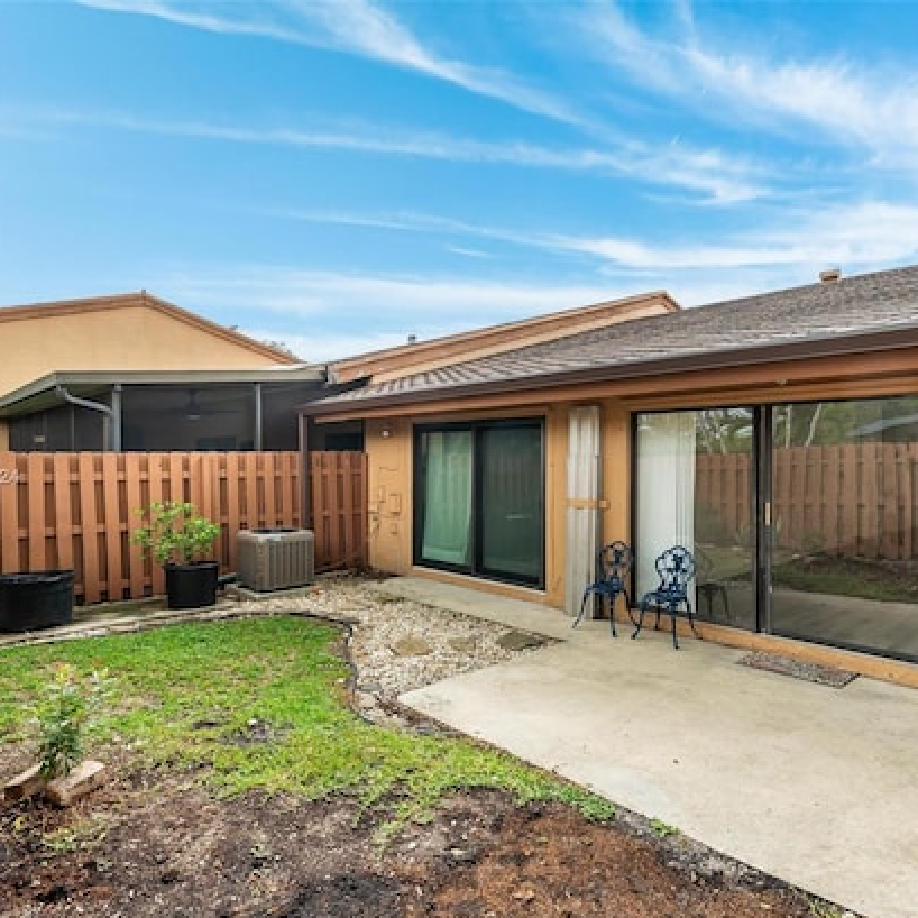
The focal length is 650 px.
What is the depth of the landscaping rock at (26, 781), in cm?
295.5
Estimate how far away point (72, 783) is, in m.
2.992
